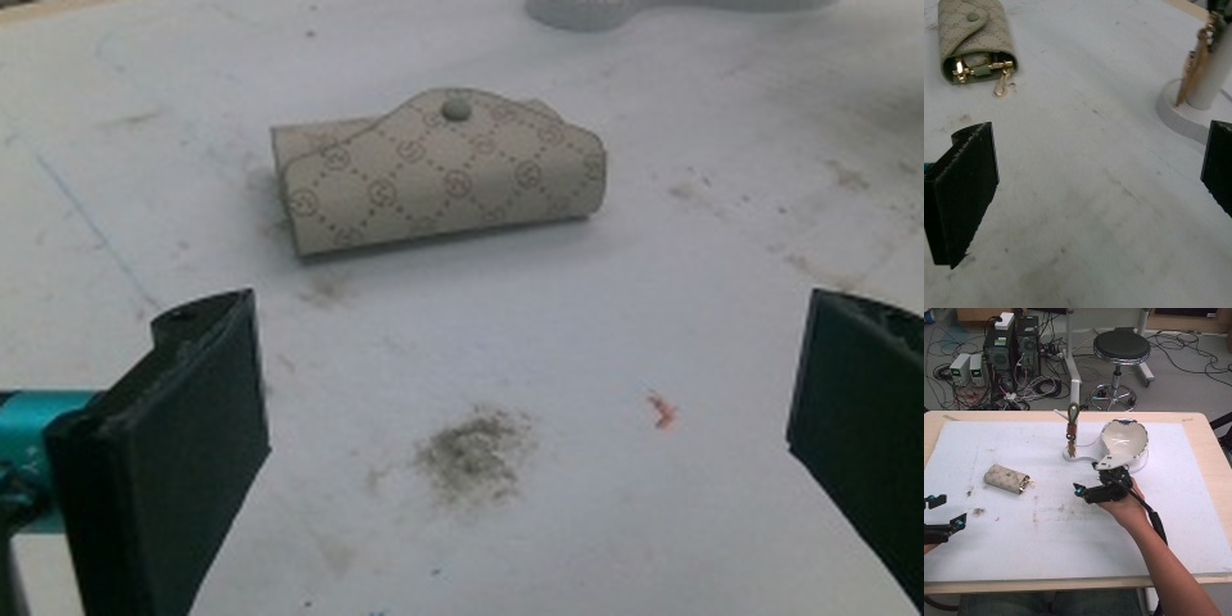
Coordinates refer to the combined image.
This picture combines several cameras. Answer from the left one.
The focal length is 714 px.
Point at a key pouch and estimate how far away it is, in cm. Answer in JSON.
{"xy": [440, 168], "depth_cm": 22.9}
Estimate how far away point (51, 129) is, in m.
0.282
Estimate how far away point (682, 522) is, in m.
0.173
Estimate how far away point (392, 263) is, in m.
0.236
